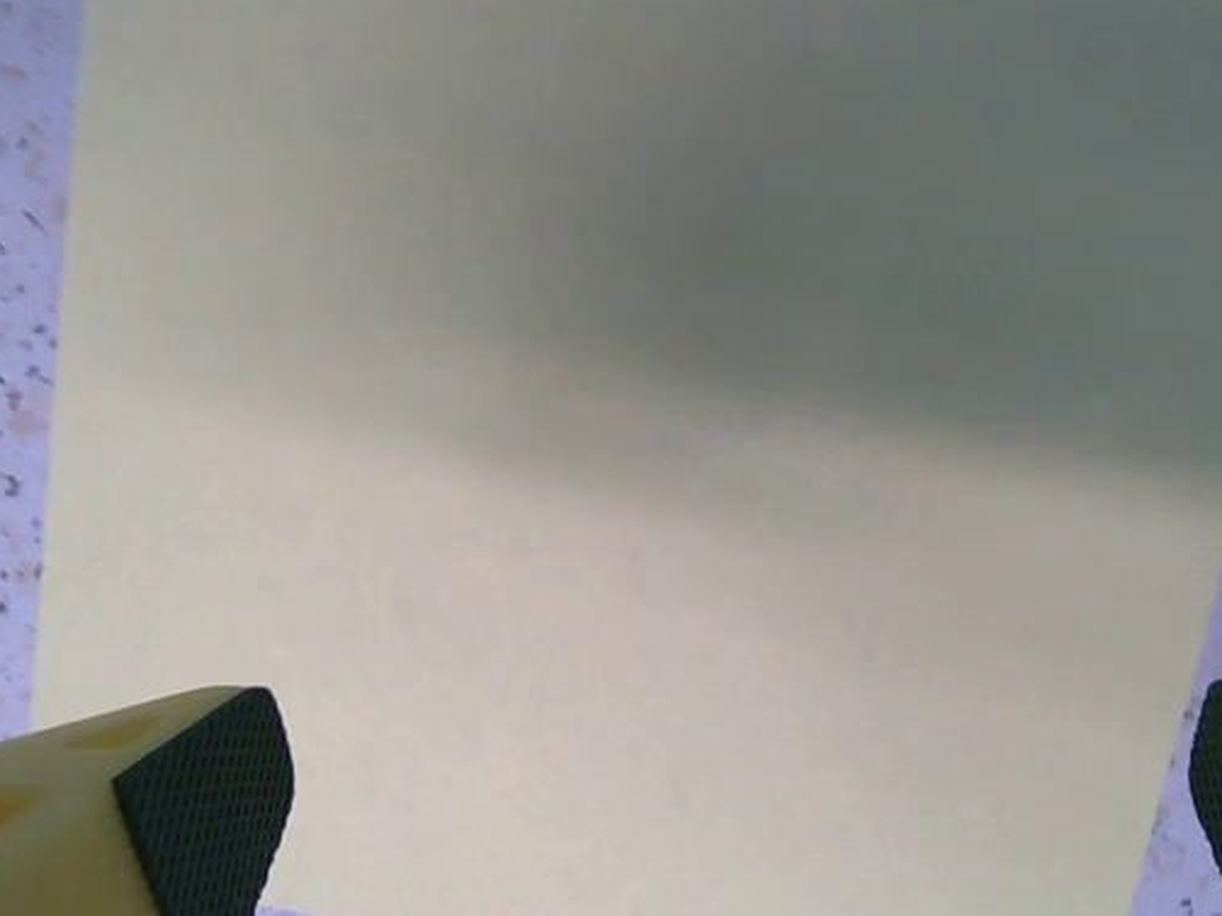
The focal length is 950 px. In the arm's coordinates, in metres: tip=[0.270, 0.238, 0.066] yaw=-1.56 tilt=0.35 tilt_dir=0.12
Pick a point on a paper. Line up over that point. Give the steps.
Paper: pixel (683, 268)
Going straight down, the gripper lands at: (755, 558)
Gap right in the picture ≈ -0.011 m
Gap up in the picture ≈ 0.046 m
Picture right, in the arm's axes = (cos(yaw), sin(yaw)) = (cos(-1.56), sin(-1.56)) = (0.011, -1.000)
Picture up, in the arm's axes = (-sin(yaw), cos(yaw)) = (1.000, 0.011)
Move = gap right · picture right + gap up · picture up = -0.011 · (0.011, -1.000) + 0.046 · (1.000, 0.011) = (0.046, 0.012) m
Target = tip + move = (0.270, 0.238) + (0.046, 0.012) = (0.316, 0.250) m
Distance to move = √(0.046² + 0.012²) = 0.048 m
Lined up before moving (within 0.02 m)? 0.048 ≥ 0.02, so no
